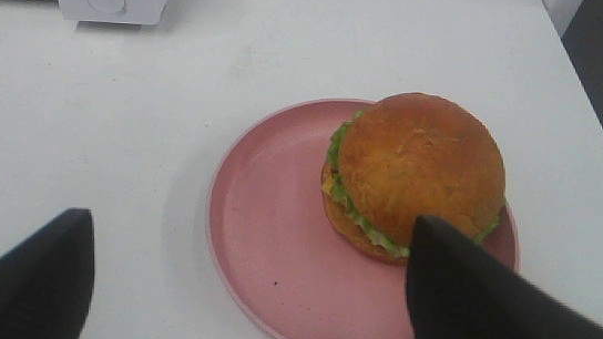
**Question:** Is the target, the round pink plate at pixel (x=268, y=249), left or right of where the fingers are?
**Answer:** right

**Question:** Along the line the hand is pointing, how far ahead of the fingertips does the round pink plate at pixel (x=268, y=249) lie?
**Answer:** 219 mm

